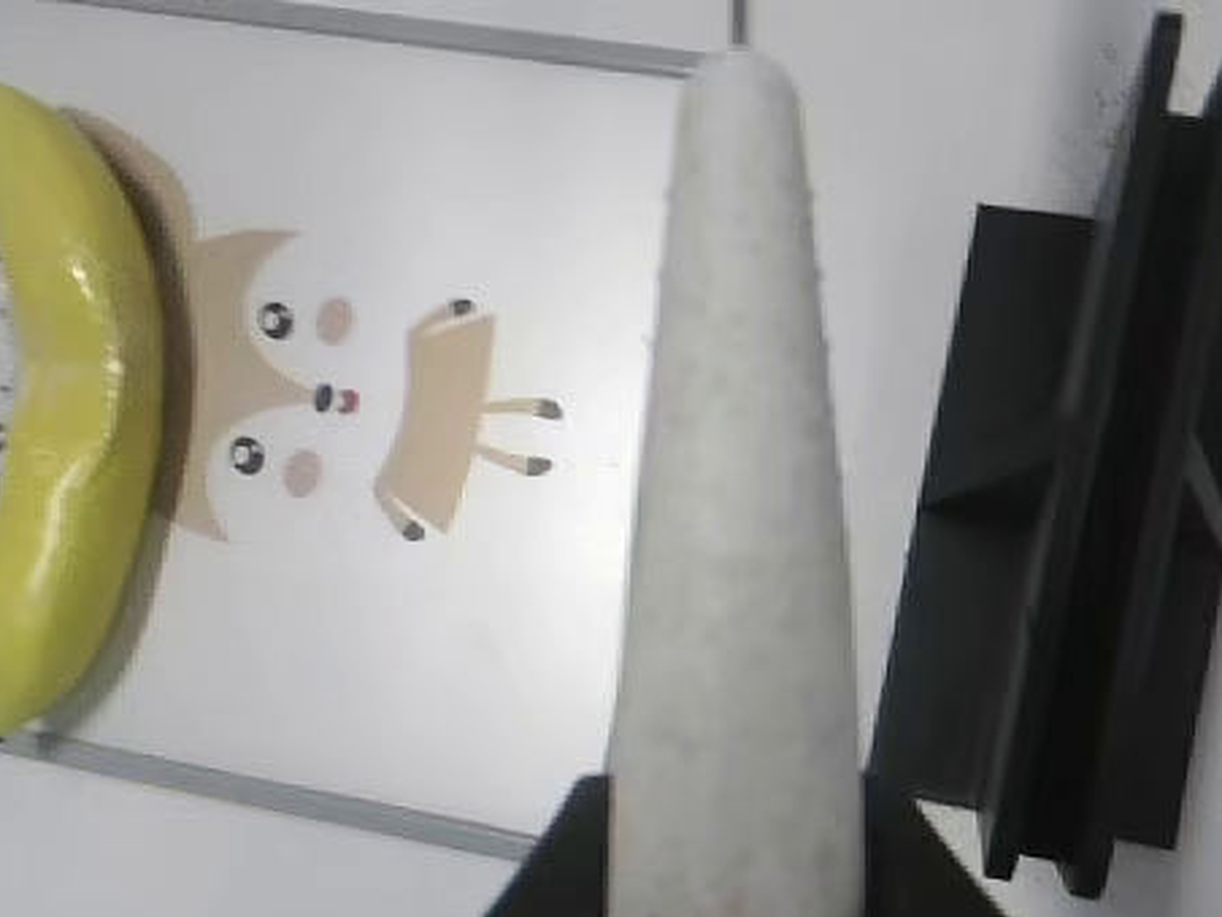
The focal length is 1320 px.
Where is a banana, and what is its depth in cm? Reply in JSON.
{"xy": [60, 539], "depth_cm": 34.7}
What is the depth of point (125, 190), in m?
0.379
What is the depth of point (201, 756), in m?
0.371
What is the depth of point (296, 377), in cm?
36.9
